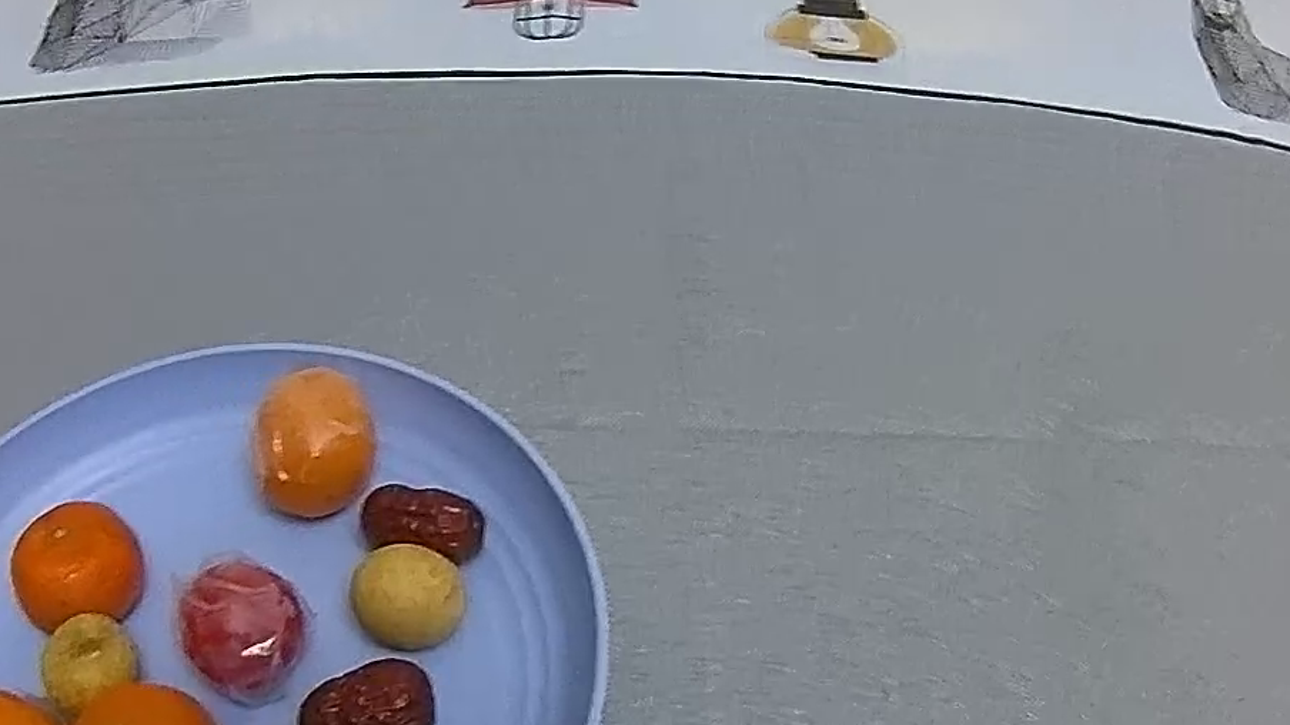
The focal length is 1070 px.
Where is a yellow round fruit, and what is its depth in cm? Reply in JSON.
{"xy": [407, 597], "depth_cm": 25.1}
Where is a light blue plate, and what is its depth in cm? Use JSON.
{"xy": [153, 441], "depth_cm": 29.4}
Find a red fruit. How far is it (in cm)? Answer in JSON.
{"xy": [241, 622], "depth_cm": 23.9}
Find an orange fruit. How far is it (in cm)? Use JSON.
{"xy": [74, 564], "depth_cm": 24.6}
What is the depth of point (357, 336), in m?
0.339
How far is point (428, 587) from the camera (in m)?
0.252
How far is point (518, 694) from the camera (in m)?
0.251
